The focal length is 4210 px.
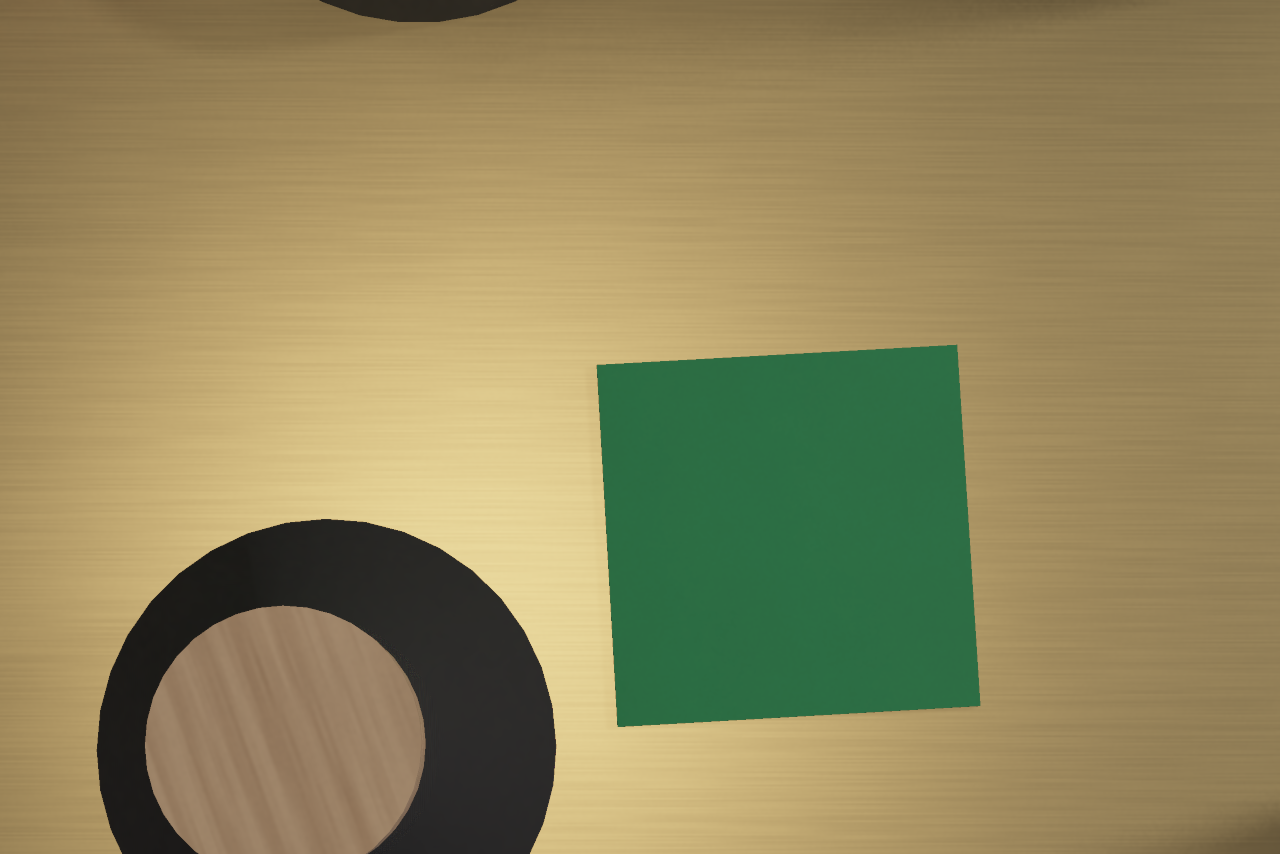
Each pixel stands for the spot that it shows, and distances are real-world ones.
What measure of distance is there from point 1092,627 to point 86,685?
0.165 meters

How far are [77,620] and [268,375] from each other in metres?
0.051

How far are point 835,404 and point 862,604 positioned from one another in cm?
3.3

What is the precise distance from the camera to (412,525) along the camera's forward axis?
0.691 m

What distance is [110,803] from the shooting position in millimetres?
546

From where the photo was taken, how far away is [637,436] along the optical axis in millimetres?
691

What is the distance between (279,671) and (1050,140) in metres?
0.274

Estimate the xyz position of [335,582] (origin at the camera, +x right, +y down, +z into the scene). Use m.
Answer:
(-0.038, 0.019, 0.526)

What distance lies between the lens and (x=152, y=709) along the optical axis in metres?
0.458

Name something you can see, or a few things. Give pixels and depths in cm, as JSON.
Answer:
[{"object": "tile", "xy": [787, 535], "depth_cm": 69.0}]

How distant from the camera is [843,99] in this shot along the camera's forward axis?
0.698 meters

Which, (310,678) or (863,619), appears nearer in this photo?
(310,678)

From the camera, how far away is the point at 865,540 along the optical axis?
0.690 meters

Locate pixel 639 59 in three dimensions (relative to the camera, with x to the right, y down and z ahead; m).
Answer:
(0.000, -0.061, 0.698)

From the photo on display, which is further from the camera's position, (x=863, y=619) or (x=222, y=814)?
(x=863, y=619)

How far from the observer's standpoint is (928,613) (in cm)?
69.0

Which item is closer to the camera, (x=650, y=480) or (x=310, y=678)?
(x=310, y=678)

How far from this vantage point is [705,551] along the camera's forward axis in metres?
0.690
